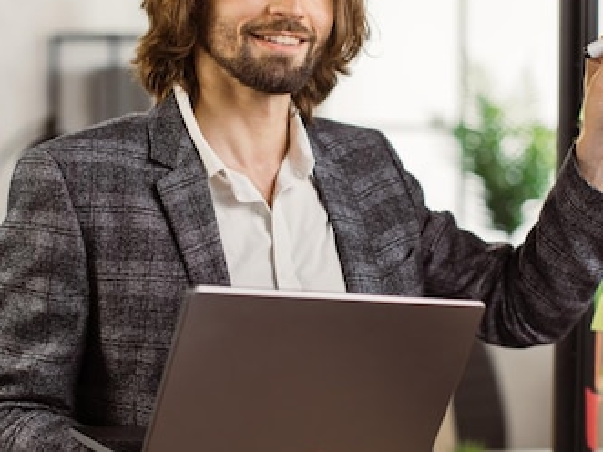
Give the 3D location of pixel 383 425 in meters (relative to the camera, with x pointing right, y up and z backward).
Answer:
(0.08, -0.21, -1.39)

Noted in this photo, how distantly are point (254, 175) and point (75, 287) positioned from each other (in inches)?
12.0

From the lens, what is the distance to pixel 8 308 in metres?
1.61

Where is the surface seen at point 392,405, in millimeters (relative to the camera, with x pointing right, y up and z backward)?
(93, -184, -1386)

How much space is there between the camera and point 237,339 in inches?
49.6

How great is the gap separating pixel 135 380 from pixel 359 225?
0.37 metres

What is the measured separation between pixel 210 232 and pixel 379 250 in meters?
0.25

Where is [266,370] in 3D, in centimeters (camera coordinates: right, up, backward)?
(-3, -14, -130)

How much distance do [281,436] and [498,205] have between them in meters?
3.69

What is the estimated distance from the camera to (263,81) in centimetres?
173

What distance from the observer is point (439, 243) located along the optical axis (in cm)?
190

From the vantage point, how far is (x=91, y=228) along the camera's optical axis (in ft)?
5.42

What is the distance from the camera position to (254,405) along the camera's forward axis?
4.31ft

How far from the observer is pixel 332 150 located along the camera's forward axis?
1.87 metres

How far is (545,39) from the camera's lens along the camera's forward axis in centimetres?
520

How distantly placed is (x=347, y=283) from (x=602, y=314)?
0.41 metres

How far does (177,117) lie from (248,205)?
15cm

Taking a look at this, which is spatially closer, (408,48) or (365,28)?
(365,28)

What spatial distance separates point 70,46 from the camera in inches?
210

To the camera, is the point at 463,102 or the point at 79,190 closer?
the point at 79,190

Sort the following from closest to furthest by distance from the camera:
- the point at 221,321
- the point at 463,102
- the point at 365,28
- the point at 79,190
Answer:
the point at 221,321 → the point at 79,190 → the point at 365,28 → the point at 463,102

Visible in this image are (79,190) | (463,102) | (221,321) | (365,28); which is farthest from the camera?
(463,102)
